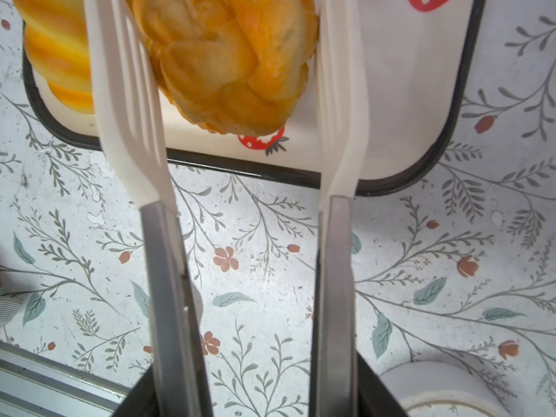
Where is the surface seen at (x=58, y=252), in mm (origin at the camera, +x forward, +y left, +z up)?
(203, 172, -32)

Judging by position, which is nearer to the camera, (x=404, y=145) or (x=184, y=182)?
(x=404, y=145)

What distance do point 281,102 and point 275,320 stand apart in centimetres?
14.3

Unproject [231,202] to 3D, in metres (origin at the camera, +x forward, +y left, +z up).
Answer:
(0.185, 0.032, 0.004)

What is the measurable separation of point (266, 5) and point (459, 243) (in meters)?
0.17

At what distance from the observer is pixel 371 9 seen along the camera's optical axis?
157 millimetres

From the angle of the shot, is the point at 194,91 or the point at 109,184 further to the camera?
the point at 109,184

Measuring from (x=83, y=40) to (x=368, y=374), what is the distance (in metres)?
0.18

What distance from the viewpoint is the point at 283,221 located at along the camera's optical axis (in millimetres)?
183

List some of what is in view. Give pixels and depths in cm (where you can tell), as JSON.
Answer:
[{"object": "braided bun", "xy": [228, 47], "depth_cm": 9.8}, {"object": "tape roll", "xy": [464, 406]}, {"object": "white rectangular tray", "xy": [401, 90], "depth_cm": 16.1}]

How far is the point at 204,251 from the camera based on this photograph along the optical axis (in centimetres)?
19.2

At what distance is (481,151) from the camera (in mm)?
167

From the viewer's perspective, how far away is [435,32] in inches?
6.05

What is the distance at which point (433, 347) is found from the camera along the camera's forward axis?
18.7 centimetres

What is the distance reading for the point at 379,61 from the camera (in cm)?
16.0

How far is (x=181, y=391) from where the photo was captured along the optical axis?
0.06m

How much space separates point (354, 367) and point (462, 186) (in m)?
0.15
